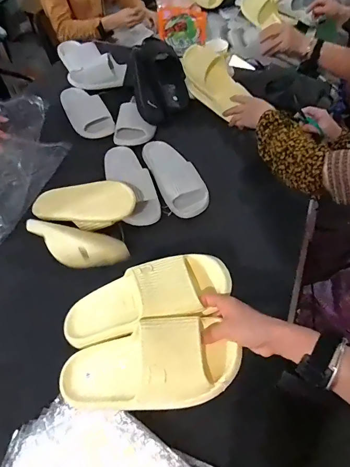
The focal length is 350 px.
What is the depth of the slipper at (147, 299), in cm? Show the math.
Edge pixels: (64, 321), (230, 275)
Real size across the view ≈ 26.2 cm
Size in pixels = sqrt((230 - 64)^2 + (321 - 275)^2) = 172 px
Distance = focal length * real size / size in pixels = 350 * 26.2 / 172 = 53.3 cm
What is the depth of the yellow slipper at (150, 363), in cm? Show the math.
Edge pixels: (61, 369), (242, 360)
Real size across the view ≈ 23.8 cm
Size in pixels = sqrt((242 - 61)^2 + (369 - 360)^2) = 181 px
Distance = focal length * real size / size in pixels = 350 * 23.8 / 181 = 46.0 cm
